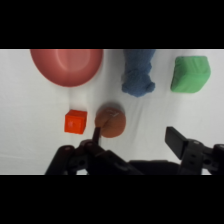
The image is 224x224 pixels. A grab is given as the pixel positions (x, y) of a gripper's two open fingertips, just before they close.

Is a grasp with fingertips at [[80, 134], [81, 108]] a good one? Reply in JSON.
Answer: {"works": true}

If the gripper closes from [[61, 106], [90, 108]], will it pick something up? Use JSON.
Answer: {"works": false, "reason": "slips"}

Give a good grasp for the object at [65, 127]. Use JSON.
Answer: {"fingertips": [[63, 120], [90, 121]]}

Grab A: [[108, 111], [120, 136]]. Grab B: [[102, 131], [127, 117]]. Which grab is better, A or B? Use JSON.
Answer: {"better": "B", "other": "finger_hits_object"}

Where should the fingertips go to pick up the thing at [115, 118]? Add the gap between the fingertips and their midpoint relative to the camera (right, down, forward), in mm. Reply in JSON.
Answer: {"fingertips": [[101, 128], [125, 113]], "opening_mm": 90, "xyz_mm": [3, 28, 366]}

